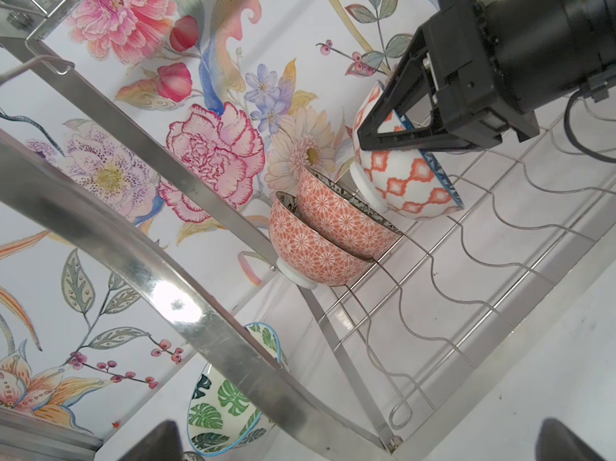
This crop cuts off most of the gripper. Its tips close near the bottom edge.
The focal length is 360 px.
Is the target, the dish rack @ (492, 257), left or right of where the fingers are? right
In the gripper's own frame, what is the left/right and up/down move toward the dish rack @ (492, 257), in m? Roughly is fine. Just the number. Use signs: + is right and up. (0.12, -0.08)
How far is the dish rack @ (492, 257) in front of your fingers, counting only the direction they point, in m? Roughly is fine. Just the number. 0.23
